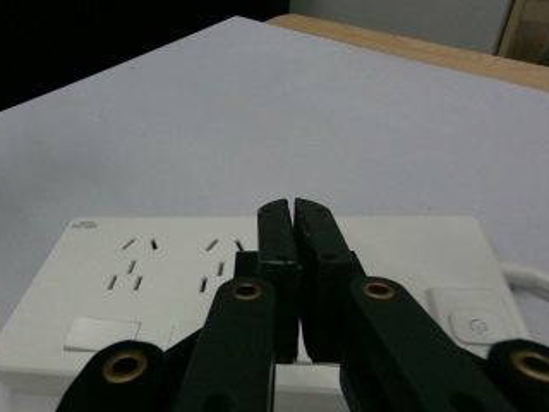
**Tell me the distance from the camera to the point at (446, 236). No need to be exact. Say it as you would aloud.**
Seventeen centimetres

**Estimate how far from the lens the point at (86, 175) is. No need to be exact. Say it as you would aloud.**
Twenty-seven centimetres

**camera to the round power button distance pls
No need to be exact. Say it as you would aloud.**
Fourteen centimetres

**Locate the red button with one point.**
Not found

